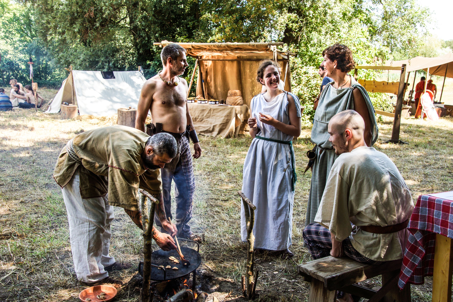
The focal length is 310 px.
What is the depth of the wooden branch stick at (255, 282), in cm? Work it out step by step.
Endpoints: (257, 269), (252, 299)
Physical size ≈ 23.2 cm
Size in pixels = √((257 - 252)² + (299 - 269)²) = 30 px
Distance = focal length × physical size / size in pixels = 310 × 23.2 / 30 = 239.7 cm
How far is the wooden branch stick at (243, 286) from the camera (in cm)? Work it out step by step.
Endpoints: (242, 275), (244, 297)
Physical size ≈ 17.4 cm
Size in pixels = √((244 - 242)² + (297 - 275)²) = 22 px
Distance = focal length × physical size / size in pixels = 310 × 17.4 / 22 = 245.2 cm
